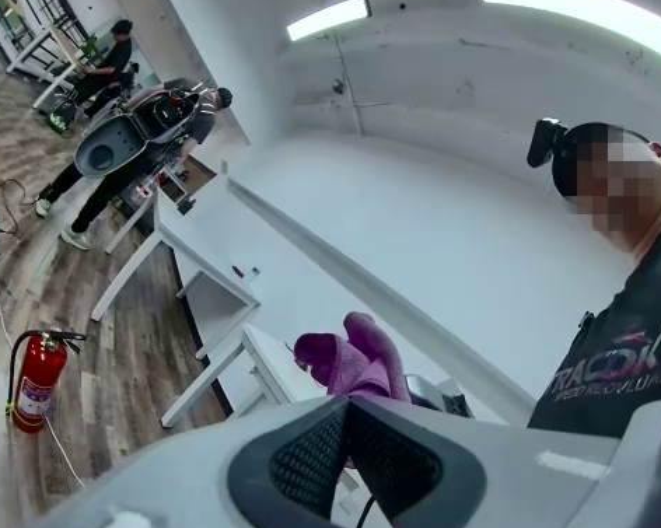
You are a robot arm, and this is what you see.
From where this photo was taken, how far away is the surface at <486, 296>? [m] Round it. Leave out the unit. -> 1.0
What distance separates the cloth at <356, 355> from the surface at <304, 306>? [m] Round it. Leave out the unit. -> 1.4
What's the camera depth reading for the surface at <304, 306>? [m] Round it. Leave out the unit. -> 1.5
Of the two, the cloth at <356, 355> and the surface at <262, 233>, which is closest to the camera? -> cloth at <356, 355>
what is distance of the surface at <298, 370> to the camera
[m] Round it. Leave out the unit. -> 0.8
